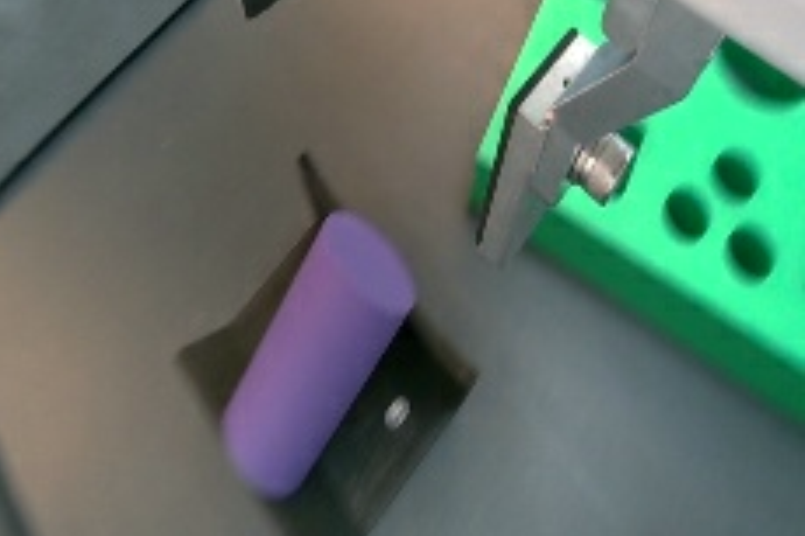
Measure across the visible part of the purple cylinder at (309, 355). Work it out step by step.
True size ≈ 4.9 cm
Edge pixels: (266, 332), (362, 383)
Size in the image = √((362 − 266)² + (383 − 332)²) = 109 px
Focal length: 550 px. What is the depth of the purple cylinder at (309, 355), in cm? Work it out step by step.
Distance from the camera = focal length × true size / size in the image = 550 × 4.9 / 109 = 24.7 cm
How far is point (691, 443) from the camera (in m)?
0.293
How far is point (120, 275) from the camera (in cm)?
35.3
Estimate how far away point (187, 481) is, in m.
0.313
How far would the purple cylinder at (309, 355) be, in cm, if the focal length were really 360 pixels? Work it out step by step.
Distance from the camera = focal length × true size / size in the image = 360 × 4.9 / 109 = 16.2 cm
